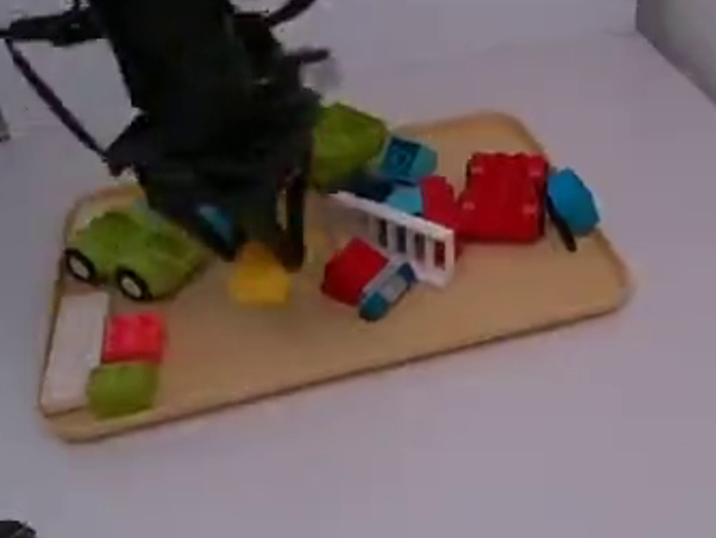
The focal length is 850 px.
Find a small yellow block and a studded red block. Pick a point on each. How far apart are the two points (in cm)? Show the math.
Small yellow block: at (261, 282), depth ≈ 50.3 cm
Studded red block: at (132, 332), depth ≈ 52.7 cm
Difference in the image plane ≈ 9.2 cm
Depth difference = 52.7 − 50.3 = 2.4 cm
Distance = √(difference in the image plane² + depth difference²) = √(9.2² + 2.4²) = 9.5 cm
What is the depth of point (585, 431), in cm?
47.2
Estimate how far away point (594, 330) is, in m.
0.54
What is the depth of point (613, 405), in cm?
48.5
